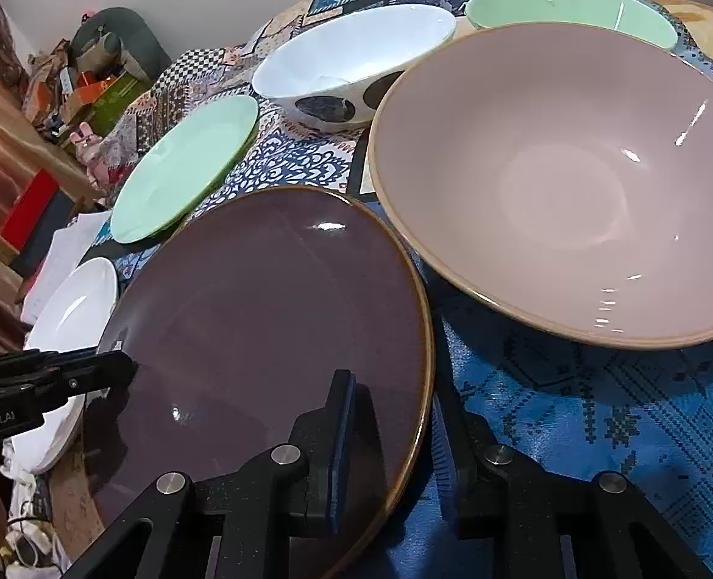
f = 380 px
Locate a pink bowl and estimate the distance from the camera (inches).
[579, 181], 5.6 in
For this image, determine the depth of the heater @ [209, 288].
heater not found
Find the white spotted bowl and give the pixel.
[353, 60]
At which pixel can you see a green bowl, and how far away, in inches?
[573, 11], 7.6 in
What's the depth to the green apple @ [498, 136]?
can't see any green apple
